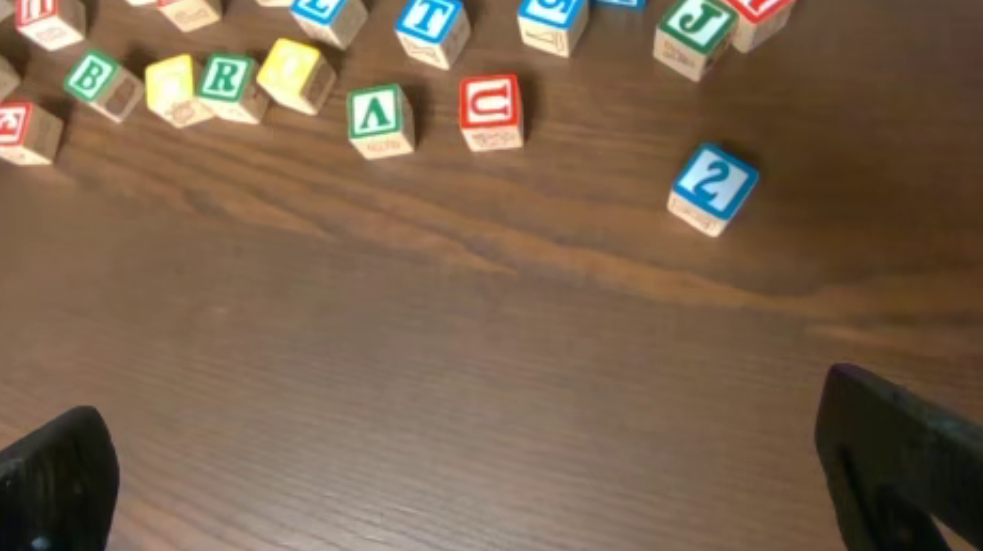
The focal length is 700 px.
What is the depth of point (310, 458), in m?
0.354
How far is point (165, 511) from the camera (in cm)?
36.1
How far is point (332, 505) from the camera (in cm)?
34.5
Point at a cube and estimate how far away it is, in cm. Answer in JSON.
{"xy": [712, 186], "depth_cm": 32.4}
